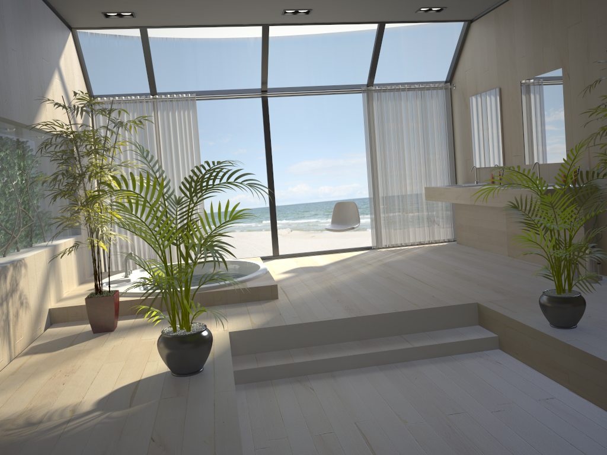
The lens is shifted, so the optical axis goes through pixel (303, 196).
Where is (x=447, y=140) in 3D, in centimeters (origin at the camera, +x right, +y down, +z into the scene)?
(190, -74, 692)

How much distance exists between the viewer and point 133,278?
5194mm

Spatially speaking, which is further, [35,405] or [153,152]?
[153,152]

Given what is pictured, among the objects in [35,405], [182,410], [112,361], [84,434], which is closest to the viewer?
[84,434]

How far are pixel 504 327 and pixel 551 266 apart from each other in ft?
2.08

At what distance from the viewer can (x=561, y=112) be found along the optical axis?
486 centimetres

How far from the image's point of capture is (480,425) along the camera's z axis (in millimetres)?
2601

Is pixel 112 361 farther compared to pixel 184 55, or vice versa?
pixel 184 55

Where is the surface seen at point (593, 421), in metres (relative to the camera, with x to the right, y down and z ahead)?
(1.41, 1.10, 2.56)

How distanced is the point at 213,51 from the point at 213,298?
13.4 metres

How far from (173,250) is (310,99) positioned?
11.4 metres

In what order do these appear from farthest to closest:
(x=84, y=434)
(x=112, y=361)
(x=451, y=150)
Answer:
(x=451, y=150)
(x=112, y=361)
(x=84, y=434)

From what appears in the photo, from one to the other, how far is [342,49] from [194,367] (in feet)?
49.9

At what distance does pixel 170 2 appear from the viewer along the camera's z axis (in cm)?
498

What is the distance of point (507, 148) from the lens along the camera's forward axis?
5764 mm

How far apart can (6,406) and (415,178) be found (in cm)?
529

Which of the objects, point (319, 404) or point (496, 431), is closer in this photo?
point (496, 431)

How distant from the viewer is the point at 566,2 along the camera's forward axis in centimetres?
466

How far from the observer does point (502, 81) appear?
5756 millimetres

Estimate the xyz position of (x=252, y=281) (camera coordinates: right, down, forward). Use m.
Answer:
(-0.45, 0.76, 4.64)

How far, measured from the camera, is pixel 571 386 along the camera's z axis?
290cm

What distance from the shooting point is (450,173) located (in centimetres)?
693

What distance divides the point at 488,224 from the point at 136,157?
419 cm
